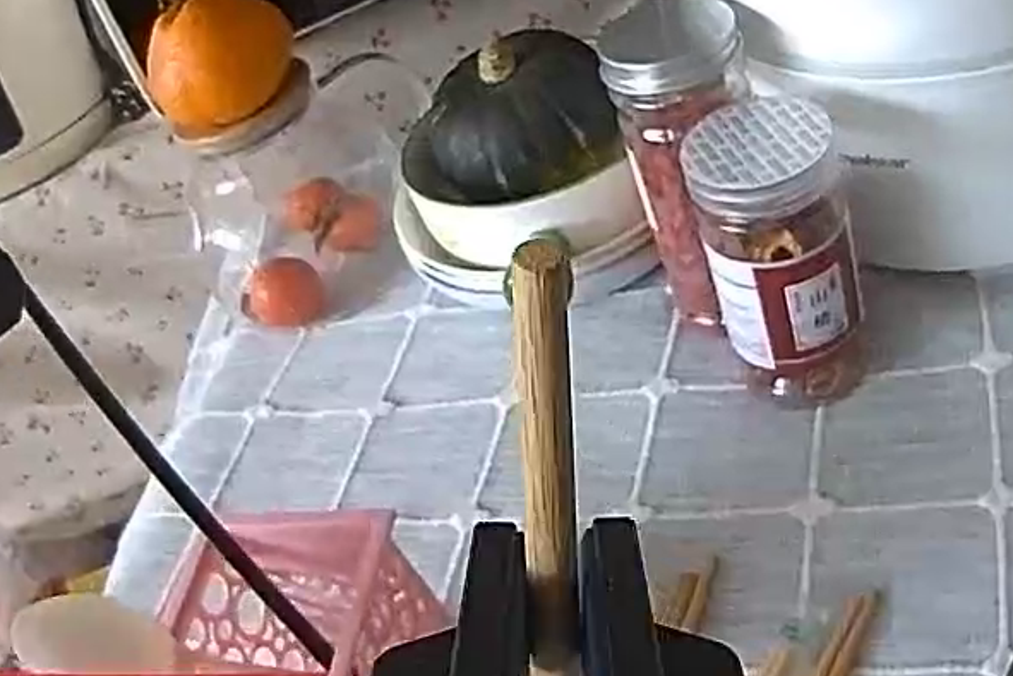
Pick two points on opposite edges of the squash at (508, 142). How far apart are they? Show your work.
Real span ≈ 7.6 cm
Opposite edges: (478, 52), (528, 198)
Span in the image = sqrt((528 - 478)^2 + (198 - 52)^2) = 154 px
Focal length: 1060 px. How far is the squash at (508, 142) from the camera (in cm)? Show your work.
Depth = focal length * real span / span in the image = 1060 * 7.6 / 154 = 52.3 cm
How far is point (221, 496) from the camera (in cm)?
49.3
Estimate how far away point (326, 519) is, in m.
0.32
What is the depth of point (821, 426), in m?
0.42
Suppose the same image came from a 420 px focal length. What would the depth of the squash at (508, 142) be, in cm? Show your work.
Depth = focal length * real span / span in the image = 420 * 7.6 / 154 = 20.7 cm
